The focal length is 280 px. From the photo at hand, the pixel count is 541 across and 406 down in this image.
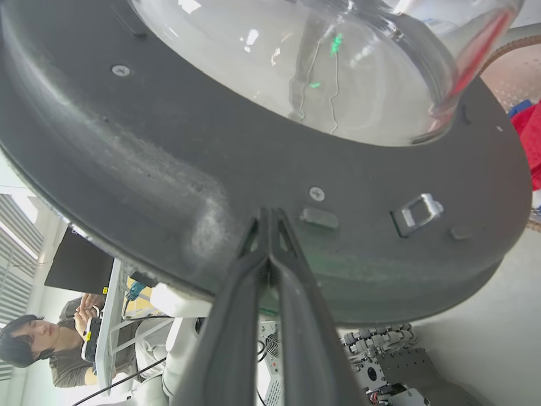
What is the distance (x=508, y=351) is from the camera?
1.586 feet

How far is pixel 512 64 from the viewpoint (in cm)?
41.2

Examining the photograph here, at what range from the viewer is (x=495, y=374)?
496 mm

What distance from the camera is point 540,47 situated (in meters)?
0.36

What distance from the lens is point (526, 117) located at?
39.1 cm

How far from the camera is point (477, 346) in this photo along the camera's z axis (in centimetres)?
53.2

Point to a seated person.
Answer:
(40, 338)

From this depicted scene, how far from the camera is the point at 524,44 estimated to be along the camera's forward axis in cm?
36.8

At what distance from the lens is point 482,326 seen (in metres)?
0.53

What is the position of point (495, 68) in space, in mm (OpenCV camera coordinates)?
(352, -211, 430)

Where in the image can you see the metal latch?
[416, 211]

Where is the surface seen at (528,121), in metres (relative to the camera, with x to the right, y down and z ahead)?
(0.363, -0.114, 0.385)
